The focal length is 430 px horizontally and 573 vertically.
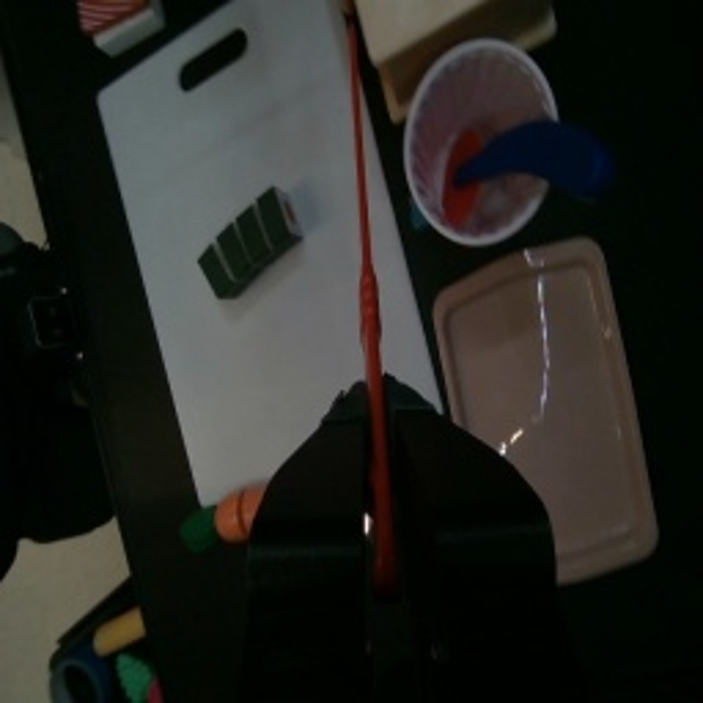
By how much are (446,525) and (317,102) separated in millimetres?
403

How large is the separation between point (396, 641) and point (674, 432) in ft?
0.949

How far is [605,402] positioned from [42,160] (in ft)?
2.051

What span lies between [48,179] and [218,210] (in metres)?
0.221

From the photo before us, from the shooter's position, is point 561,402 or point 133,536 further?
point 133,536

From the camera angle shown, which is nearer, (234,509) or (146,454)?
(234,509)

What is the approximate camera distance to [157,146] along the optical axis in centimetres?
45.7

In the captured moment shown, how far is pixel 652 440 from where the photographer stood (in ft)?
1.208

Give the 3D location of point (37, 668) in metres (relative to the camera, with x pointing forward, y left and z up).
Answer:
(1.226, 0.913, -0.682)

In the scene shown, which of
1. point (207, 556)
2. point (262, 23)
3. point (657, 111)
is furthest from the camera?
point (207, 556)

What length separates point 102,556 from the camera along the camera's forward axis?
116.5cm

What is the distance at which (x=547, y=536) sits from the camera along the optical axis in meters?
0.072

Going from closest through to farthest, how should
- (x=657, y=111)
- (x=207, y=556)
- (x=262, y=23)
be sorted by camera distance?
(x=657, y=111) < (x=262, y=23) < (x=207, y=556)

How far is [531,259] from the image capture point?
37.7 cm

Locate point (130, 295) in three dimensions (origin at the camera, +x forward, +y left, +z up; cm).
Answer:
(47.2, 24.8, 4.7)

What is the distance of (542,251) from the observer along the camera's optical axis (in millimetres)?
375

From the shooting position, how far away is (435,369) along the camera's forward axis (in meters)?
0.404

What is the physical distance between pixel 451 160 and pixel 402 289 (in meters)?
0.098

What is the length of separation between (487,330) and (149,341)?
0.355m

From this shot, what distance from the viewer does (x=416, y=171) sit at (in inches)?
12.09

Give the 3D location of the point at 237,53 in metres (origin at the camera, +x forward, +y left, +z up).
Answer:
(0.433, 0.119, 0.227)

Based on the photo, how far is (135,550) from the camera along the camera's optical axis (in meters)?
0.481
